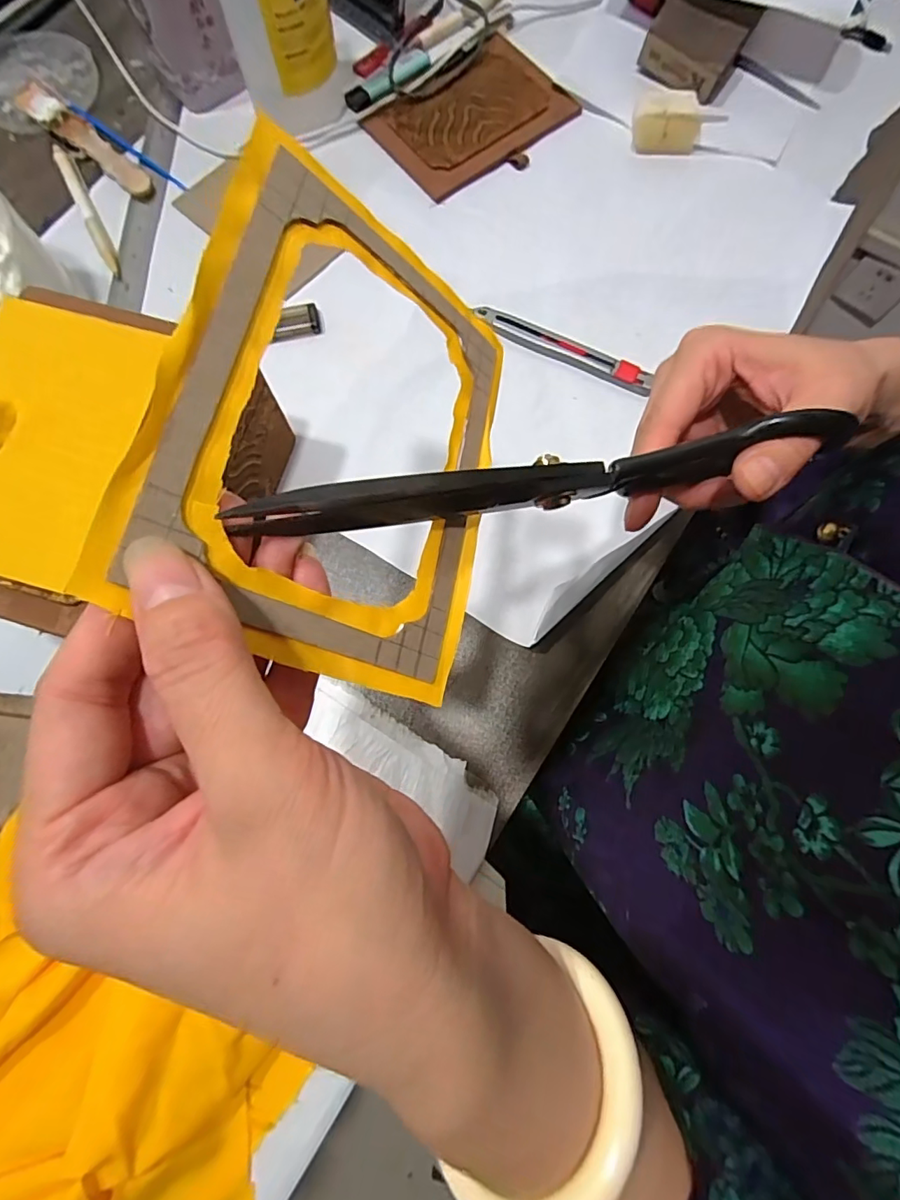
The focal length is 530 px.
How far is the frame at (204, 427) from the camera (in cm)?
16.7
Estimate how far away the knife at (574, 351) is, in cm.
38.7
